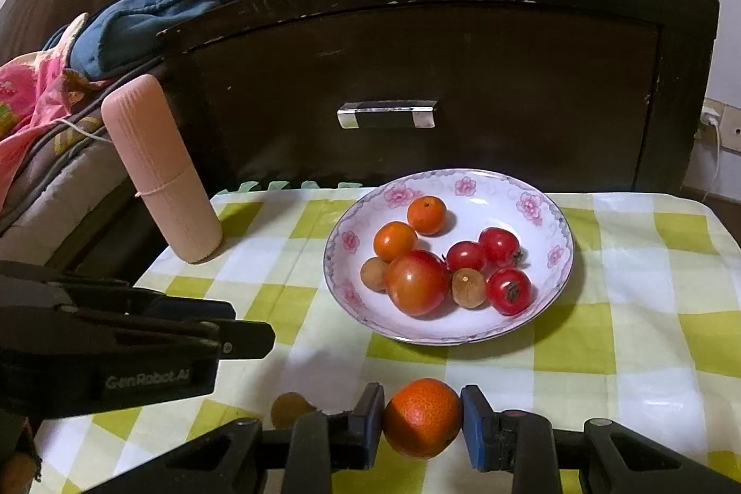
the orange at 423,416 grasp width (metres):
0.029
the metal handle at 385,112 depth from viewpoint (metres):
0.323
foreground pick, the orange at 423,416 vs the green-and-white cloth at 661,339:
orange
